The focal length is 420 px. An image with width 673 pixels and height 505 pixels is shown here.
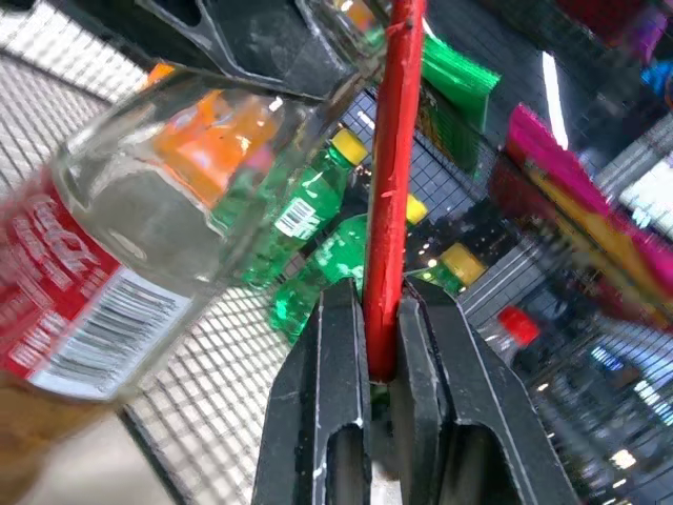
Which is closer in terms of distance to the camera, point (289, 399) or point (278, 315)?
point (289, 399)

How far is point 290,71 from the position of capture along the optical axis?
0.086 metres

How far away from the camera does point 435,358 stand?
68 mm

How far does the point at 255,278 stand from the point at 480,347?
28.3 centimetres

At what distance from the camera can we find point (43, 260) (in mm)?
92

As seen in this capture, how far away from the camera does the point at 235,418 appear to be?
22.7 centimetres

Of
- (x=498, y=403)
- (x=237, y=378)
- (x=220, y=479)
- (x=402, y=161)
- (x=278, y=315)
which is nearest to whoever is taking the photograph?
(x=498, y=403)

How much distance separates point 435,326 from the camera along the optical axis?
7.3 centimetres

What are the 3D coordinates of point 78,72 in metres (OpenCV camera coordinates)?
(-0.241, -0.173, 0.389)

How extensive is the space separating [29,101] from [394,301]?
33.4 centimetres

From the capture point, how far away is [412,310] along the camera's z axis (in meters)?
0.078

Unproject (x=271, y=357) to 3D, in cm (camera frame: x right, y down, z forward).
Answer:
(-4.3, 7.5, 30.0)

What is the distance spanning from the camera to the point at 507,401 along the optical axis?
6.1 centimetres

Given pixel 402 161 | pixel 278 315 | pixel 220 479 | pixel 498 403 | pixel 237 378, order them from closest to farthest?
pixel 498 403
pixel 402 161
pixel 220 479
pixel 237 378
pixel 278 315

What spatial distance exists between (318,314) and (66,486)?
124mm

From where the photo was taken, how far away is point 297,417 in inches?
2.39

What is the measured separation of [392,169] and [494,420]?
0.156 feet

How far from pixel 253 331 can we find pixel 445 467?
0.845 feet

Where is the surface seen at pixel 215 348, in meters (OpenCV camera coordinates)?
(-0.072, 0.058, 0.255)

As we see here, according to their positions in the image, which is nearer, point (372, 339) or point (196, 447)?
point (372, 339)

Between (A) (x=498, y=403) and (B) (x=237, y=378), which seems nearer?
(A) (x=498, y=403)

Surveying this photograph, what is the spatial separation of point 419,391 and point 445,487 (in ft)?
0.049

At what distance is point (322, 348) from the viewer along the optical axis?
0.070m
